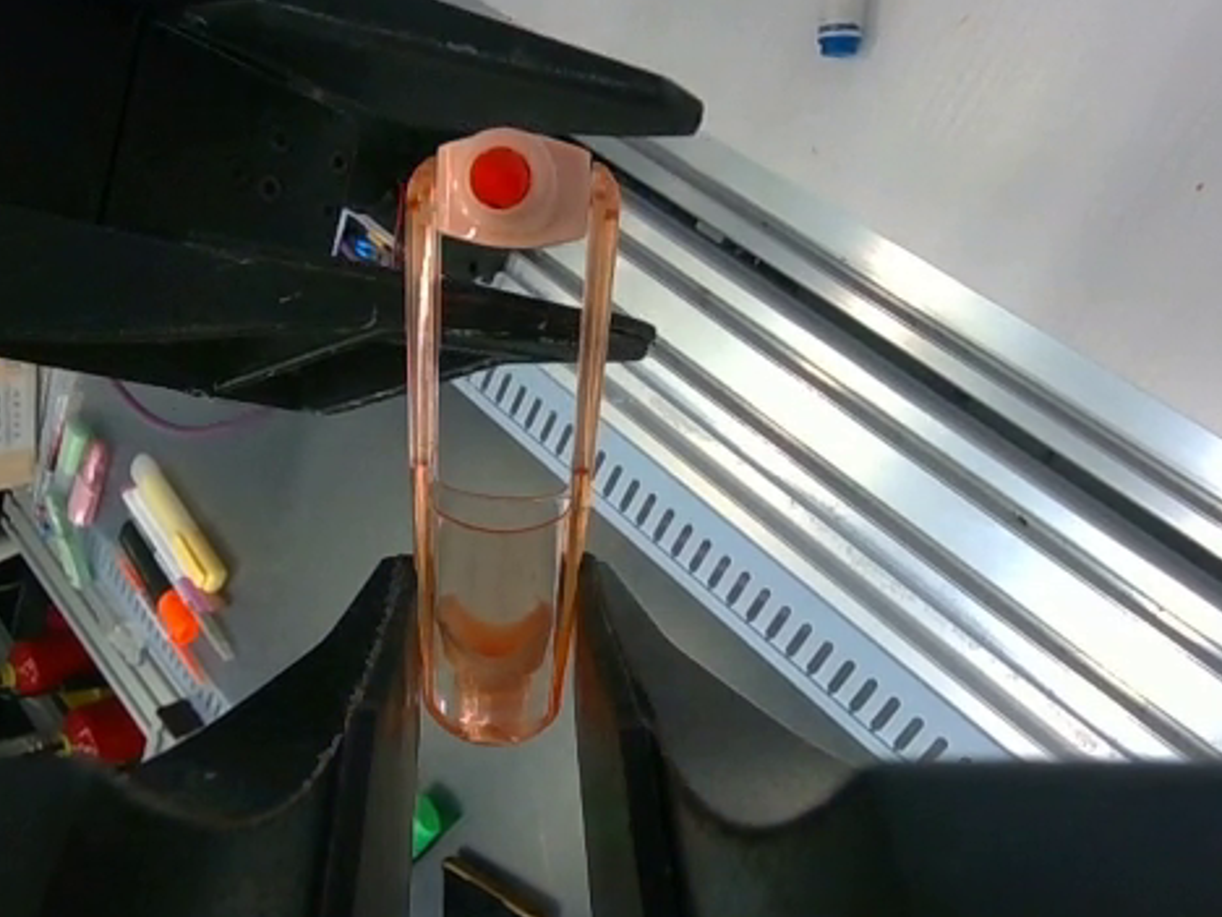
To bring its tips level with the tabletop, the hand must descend 27.2 cm.
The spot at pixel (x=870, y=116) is 0.0 cm above the tabletop.
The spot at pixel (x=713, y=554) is 0.0 cm above the tabletop.
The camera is 37.9 cm above the tabletop.
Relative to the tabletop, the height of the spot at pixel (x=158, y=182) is 28.0 cm.
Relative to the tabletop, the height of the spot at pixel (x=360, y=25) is 27.3 cm.
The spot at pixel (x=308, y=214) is 24.9 cm above the tabletop.
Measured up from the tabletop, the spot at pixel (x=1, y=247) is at 31.5 cm.
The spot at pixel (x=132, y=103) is 28.5 cm above the tabletop.
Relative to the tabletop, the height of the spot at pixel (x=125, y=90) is 28.7 cm.
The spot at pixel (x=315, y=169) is 24.8 cm above the tabletop.
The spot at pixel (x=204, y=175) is 27.2 cm above the tabletop.
